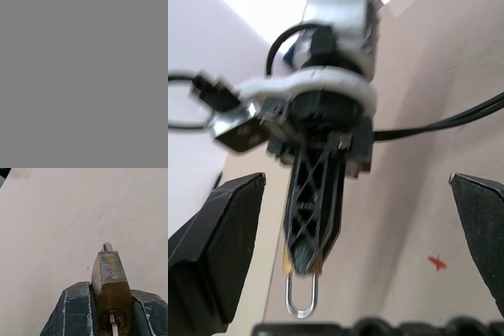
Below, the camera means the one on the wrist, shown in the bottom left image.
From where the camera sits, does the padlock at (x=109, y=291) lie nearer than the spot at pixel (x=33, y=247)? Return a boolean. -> True
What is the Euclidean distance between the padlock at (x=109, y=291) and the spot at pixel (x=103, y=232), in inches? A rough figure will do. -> About 8 inches.
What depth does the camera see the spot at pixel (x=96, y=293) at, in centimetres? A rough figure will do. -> 9 centimetres from the camera.
